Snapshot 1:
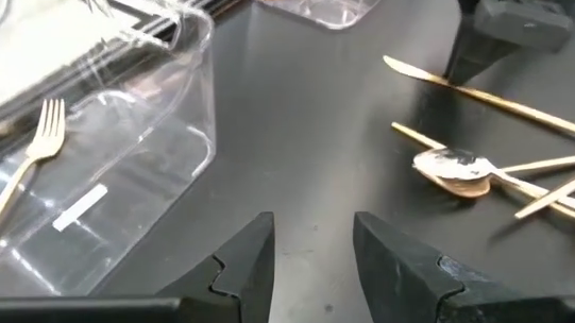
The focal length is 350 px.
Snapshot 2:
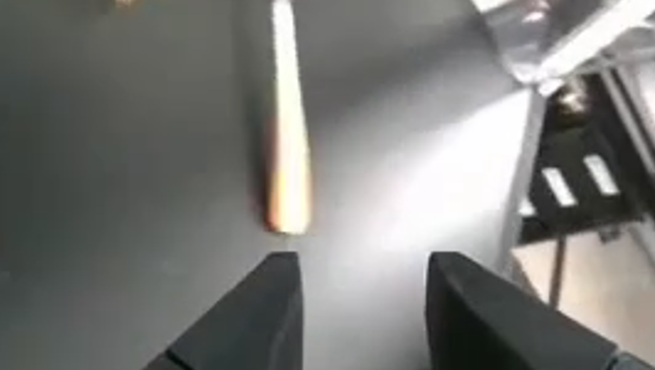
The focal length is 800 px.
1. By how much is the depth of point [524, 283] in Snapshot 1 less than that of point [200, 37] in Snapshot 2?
7.7 cm
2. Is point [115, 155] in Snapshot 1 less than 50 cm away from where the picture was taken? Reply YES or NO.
YES
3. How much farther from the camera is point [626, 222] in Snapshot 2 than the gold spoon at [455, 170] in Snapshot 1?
53.5 cm
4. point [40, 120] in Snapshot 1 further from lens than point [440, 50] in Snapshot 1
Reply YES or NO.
NO
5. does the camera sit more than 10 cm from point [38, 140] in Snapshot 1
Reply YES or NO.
YES
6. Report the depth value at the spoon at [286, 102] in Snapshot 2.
32.4 cm
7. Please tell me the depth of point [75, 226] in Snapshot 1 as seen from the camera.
23.6 cm
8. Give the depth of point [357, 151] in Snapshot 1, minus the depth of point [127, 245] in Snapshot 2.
4.8 cm
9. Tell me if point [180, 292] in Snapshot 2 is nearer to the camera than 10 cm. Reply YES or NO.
NO
